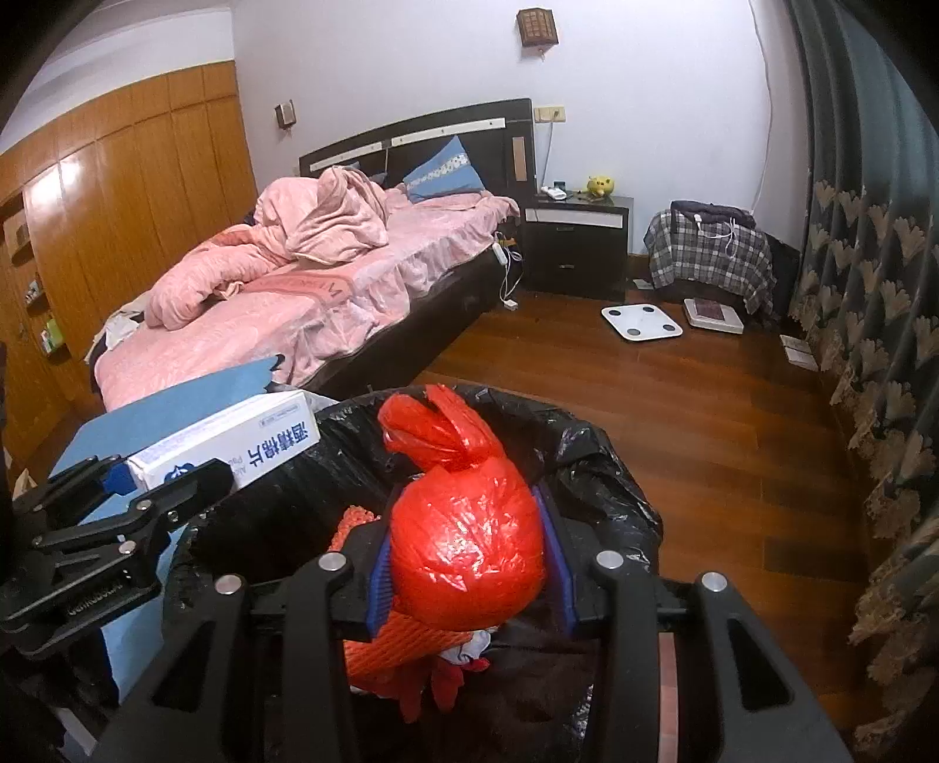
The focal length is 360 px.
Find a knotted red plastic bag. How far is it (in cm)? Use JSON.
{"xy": [468, 568], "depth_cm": 7.9}
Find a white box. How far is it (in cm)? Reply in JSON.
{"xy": [259, 433], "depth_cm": 15.0}
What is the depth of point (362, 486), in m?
0.328
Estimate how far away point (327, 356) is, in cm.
89.9
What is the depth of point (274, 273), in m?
1.101
